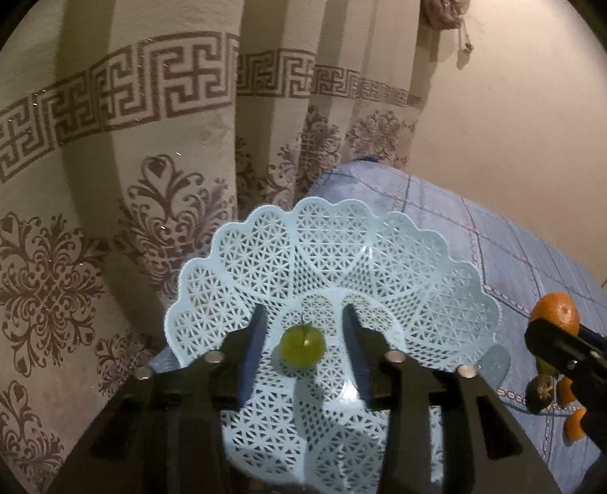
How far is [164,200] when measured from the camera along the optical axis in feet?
0.432

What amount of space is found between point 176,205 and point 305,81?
0.163m

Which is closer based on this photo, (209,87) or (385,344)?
(385,344)

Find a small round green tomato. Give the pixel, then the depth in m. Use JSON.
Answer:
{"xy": [302, 346], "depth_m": 0.132}

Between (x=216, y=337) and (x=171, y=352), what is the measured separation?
4.6 cm

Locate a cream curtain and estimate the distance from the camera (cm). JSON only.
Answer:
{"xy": [108, 189], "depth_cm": 12.7}

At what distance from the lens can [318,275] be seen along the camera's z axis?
21.2cm

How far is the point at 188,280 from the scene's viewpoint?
134 mm

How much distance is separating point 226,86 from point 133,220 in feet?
0.353

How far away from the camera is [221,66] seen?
0.106m

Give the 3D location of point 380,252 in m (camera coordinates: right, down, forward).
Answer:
(0.071, 0.005, 0.215)

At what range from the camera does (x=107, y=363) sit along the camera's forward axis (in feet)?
0.584

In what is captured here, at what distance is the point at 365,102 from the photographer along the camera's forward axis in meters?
0.471

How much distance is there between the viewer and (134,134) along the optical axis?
0.101m

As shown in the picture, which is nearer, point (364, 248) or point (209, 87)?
point (209, 87)

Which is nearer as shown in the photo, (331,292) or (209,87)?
(209,87)

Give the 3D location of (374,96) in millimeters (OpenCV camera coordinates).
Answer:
(162, -345, 465)

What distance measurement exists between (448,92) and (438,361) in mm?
1094

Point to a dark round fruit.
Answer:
[541,393]

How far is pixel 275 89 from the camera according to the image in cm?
18.7
